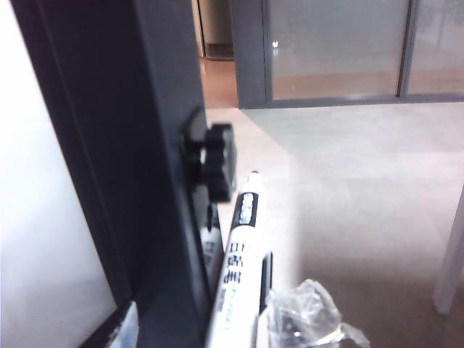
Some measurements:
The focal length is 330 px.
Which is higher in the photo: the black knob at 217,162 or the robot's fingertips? the black knob at 217,162
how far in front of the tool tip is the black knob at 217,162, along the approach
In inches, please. 0.5 in
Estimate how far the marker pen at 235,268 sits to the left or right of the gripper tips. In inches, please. right 0.3 in
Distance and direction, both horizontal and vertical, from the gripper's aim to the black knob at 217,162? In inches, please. right 0.2 in and up 1.6 in
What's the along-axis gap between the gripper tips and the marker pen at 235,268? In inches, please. 0.7 in
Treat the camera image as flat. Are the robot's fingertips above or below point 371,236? below
